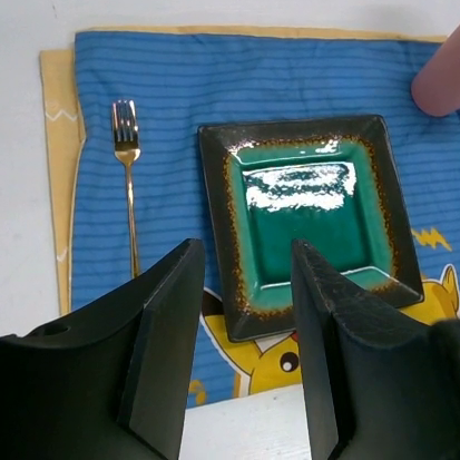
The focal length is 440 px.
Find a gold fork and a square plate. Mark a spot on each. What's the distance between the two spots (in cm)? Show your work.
Gold fork: pixel (126, 131), depth ~ 42.0 cm
Square plate: pixel (316, 182), depth ~ 45.4 cm
Gap in the image plane ~ 19.4 cm
Depth gap = 45.4 - 42.0 = 3.4 cm
Distance = sqrt(gap in the image plane**2 + depth gap**2) = sqrt(19.4**2 + 3.4**2) = 19.7 cm
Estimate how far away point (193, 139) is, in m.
0.435
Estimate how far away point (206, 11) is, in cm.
48.7
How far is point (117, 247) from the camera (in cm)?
40.2
